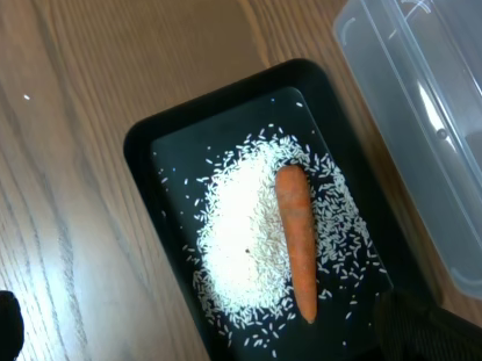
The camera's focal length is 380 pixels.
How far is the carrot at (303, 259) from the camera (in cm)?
33.4
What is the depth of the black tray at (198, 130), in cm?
34.4
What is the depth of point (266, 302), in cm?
33.6
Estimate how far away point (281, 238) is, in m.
0.342
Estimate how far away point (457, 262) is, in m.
0.323
